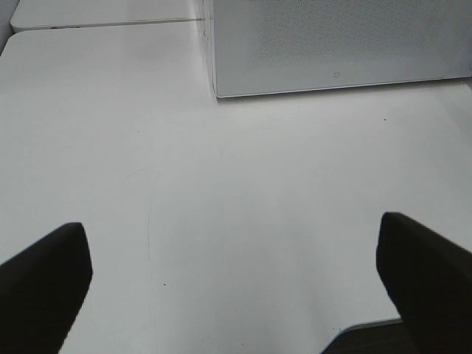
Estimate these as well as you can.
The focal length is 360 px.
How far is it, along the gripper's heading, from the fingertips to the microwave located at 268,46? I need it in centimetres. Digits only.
38.8
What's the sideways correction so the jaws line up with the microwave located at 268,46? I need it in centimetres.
4.8 to the right
